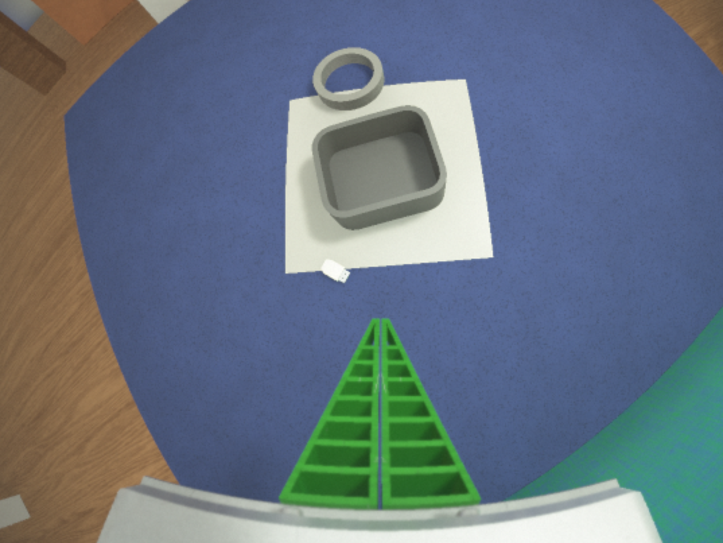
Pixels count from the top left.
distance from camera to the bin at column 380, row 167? Approximately 446 mm.
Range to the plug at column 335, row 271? Looks like 434 mm.
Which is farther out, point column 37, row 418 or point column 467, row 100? Point column 37, row 418 is the more distant one.
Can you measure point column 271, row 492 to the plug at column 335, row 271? They're about 314 mm apart.
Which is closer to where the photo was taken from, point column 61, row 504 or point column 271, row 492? The closer one is point column 271, row 492.
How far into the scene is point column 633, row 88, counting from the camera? Estimated at 397 mm.
